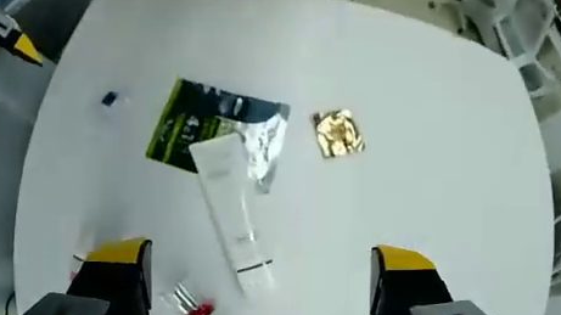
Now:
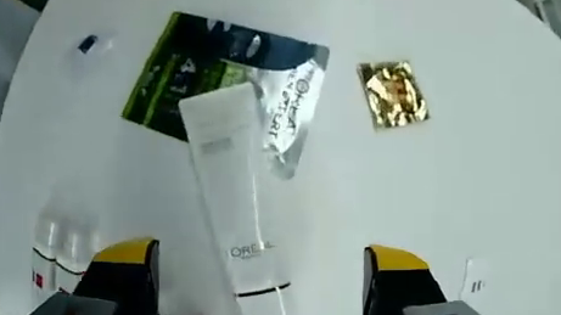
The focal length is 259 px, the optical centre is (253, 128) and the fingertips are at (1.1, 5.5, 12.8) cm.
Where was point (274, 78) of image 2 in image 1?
[252, 129]
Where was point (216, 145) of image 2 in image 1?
[218, 174]
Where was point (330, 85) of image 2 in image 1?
[291, 131]
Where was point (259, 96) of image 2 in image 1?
[244, 141]
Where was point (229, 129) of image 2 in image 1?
[226, 164]
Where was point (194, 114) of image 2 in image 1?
[201, 154]
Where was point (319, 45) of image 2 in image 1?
[282, 103]
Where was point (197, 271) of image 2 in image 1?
[209, 260]
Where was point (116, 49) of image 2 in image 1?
[132, 103]
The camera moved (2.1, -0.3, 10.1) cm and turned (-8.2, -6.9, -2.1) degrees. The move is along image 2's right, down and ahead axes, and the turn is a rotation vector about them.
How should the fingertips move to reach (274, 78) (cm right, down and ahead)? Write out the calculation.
In image 1: (252, 129)
Lens distortion: too large to triangulate
Estimated depth ≈ 21.1 cm
Right of the camera = (x − centre x) × depth ÷ focal length = (274 − 253) × 21.1 ÷ 259 = 1.7 cm
Down from the camera = (y − centre y) × depth ÷ focal length = (78 − 128) × 21.1 ÷ 259 = -4.1 cm
From the fingertips = (right, down, depth) − fingertips = (1.7, -4.1, 21.1) − (1.1, 5.5, 12.8) = (0.6, -9.6, 8.3) cm
Between the fingers? no
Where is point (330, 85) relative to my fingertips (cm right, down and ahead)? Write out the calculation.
In image 1: (291, 131)
Lens distortion: too large to triangulate
Estimated depth ≈ 21.2 cm
Right of the camera ≈ 6.6 cm
Down from the camera ≈ -3.7 cm
From the fingertips = (right, down, depth) − fingertips = (6.6, -3.7, 21.2) − (1.1, 5.5, 12.8) = (5.5, -9.2, 8.4) cm
Between the fingers? no
